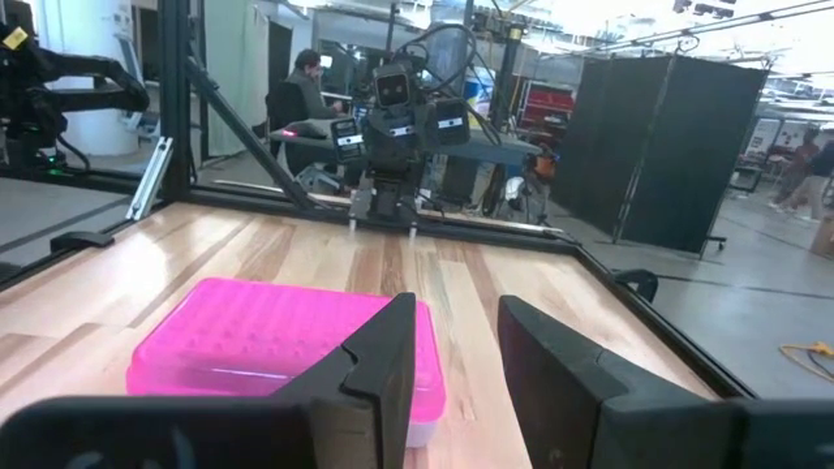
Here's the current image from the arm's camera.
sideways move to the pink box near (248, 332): 13.2 centimeters to the left.
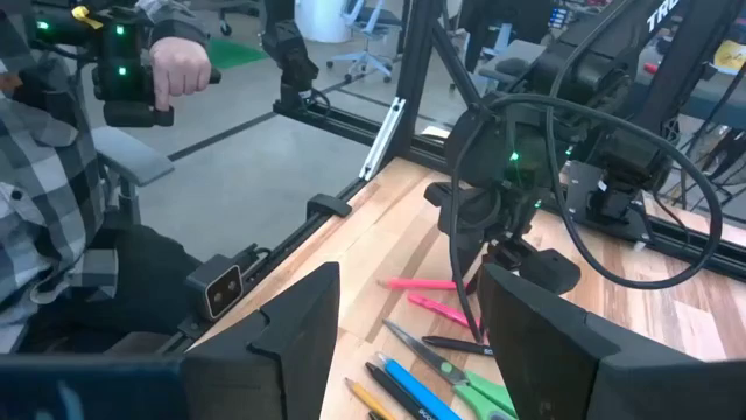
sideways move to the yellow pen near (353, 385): 2.9 centimeters to the left.
